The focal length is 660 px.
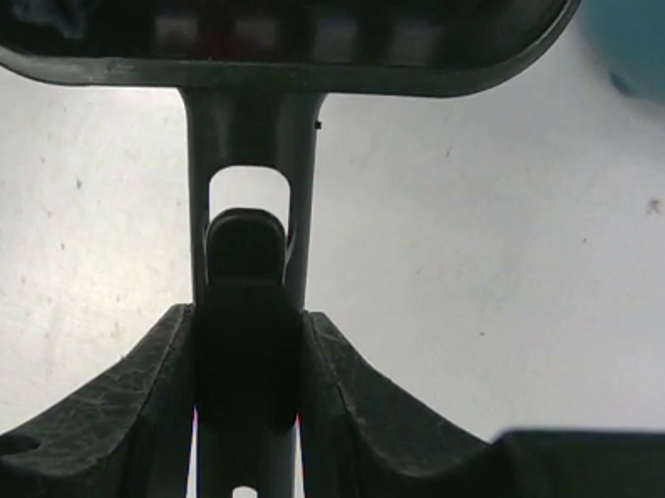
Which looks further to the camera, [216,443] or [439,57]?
[216,443]

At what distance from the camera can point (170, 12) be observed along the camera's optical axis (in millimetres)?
109

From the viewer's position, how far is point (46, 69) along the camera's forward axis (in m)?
0.099

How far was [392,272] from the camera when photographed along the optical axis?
1.544ft

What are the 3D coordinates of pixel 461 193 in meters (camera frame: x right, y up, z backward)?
(0.087, 0.038, -0.463)

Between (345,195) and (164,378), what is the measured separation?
14.50 inches

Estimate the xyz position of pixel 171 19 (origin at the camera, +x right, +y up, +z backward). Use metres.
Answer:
(-0.027, 0.039, -0.108)

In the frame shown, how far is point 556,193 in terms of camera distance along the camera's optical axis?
0.467m

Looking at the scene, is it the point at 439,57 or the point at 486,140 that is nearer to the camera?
the point at 439,57

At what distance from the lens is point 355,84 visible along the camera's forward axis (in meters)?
0.106

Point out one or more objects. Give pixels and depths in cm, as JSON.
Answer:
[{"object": "scoop", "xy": [265, 42], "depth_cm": 10.7}]

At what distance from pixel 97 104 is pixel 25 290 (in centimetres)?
14.5

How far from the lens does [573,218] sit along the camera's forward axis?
47.1 cm

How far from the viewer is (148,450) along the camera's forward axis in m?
0.076

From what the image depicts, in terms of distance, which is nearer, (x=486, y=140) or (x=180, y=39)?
(x=180, y=39)

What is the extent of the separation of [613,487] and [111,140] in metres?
0.449

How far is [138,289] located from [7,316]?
10.0 centimetres

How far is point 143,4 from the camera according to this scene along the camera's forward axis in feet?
0.356
